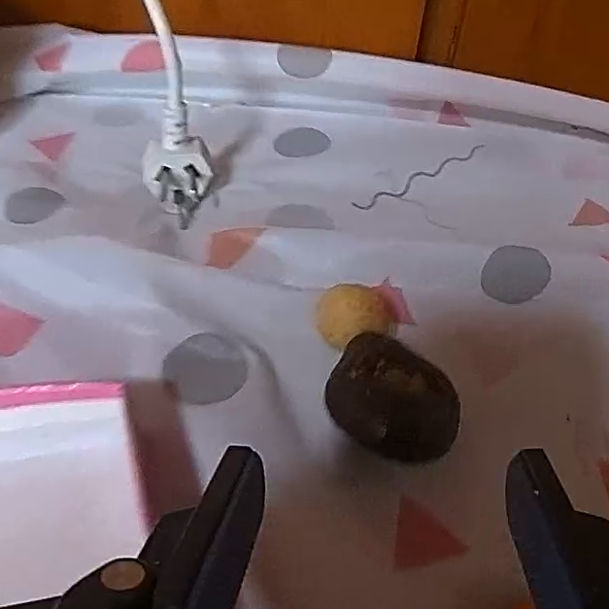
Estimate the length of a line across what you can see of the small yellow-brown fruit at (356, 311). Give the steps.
Actual span ≈ 2.7 cm
Endpoints: (316, 324), (385, 302)
Apparent span = √((385 - 316)² + (324 - 302)²) = 72 px
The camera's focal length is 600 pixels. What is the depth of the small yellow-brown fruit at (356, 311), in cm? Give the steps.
Depth = focal length × actual span / apparent span = 600 × 2.7 / 72 = 22.5 cm
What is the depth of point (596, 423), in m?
0.228
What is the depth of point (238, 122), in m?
0.320
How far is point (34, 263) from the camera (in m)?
0.208
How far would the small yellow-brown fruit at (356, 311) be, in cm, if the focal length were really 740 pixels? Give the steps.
Depth = focal length × actual span / apparent span = 740 × 2.7 / 72 = 27.8 cm
